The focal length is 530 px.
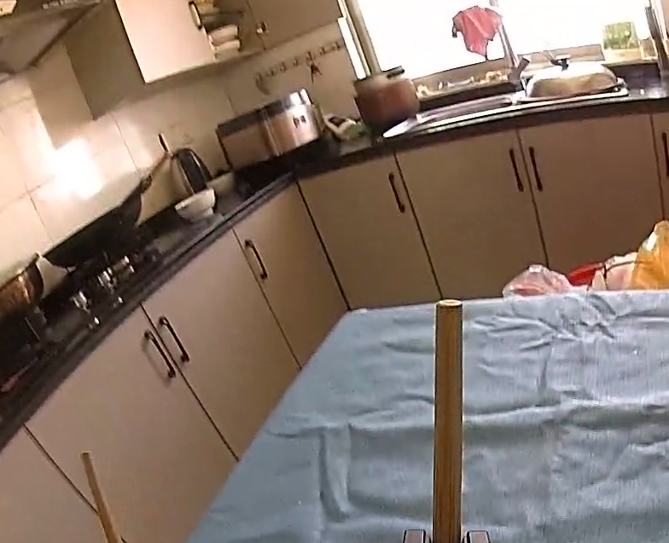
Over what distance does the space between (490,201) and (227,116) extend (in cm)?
133.4

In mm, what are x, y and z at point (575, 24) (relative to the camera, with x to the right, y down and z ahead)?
(794, -961, 1626)

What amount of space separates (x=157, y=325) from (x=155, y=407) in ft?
0.608

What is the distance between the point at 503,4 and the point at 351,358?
169.1cm

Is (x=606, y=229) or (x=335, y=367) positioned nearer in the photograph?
(x=335, y=367)

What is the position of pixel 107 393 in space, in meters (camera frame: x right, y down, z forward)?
(-0.490, 0.226, 1.022)

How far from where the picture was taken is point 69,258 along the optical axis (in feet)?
4.394

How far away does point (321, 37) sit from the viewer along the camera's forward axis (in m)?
2.005

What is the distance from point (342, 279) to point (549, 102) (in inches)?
35.85

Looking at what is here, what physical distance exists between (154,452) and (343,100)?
5.054 ft

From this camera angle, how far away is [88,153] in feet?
5.460

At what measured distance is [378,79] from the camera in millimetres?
1798

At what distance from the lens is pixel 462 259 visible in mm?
1613

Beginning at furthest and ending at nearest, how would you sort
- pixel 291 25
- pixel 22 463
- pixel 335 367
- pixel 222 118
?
pixel 222 118, pixel 291 25, pixel 22 463, pixel 335 367

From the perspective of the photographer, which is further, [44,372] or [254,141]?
[254,141]

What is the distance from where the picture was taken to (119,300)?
44.56 inches

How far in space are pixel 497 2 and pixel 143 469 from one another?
187.6cm

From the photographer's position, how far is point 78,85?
5.349 feet

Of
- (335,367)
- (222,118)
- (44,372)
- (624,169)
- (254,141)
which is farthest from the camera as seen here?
(222,118)

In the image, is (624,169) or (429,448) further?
(624,169)

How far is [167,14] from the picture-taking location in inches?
63.41

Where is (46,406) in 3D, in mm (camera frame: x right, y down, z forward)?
(-573, 218, 893)

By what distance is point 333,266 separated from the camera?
1.840 metres
